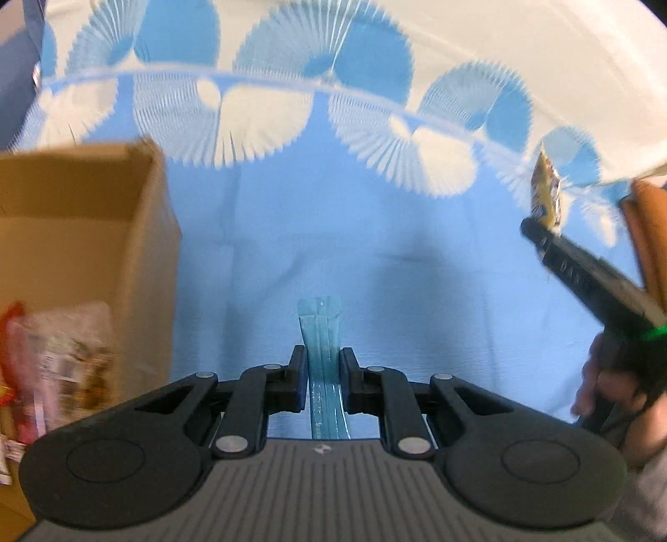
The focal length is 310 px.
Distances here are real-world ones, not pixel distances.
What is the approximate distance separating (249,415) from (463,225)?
0.413 meters

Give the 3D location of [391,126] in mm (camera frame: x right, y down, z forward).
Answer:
(103, -239, 438)

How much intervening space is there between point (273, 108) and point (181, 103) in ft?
0.438

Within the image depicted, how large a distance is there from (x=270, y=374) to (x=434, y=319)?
27.8cm

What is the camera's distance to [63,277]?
0.224 metres

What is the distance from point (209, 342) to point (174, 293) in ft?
0.193

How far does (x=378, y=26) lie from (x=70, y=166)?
42.8 cm

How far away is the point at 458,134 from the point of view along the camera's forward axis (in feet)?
1.554

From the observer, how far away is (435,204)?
407mm

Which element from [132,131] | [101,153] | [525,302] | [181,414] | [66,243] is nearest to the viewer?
[181,414]

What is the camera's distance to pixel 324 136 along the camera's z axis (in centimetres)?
40.2

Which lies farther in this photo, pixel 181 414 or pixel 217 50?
pixel 217 50

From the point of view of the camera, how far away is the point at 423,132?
0.454 m

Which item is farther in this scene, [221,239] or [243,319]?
[221,239]

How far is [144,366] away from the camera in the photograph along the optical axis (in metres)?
0.180

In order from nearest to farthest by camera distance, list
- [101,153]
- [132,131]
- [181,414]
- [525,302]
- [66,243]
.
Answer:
1. [181,414]
2. [101,153]
3. [66,243]
4. [132,131]
5. [525,302]

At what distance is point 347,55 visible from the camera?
14.49 inches

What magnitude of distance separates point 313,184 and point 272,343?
0.198 metres

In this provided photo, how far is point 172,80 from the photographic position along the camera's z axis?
0.337 meters

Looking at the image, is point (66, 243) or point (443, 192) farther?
point (443, 192)

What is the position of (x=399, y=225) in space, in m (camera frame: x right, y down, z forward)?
(0.093, -0.066, 0.376)

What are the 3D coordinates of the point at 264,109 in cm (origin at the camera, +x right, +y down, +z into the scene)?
(-8.6, -23.6, 38.3)

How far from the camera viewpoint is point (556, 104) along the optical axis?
0.424 meters
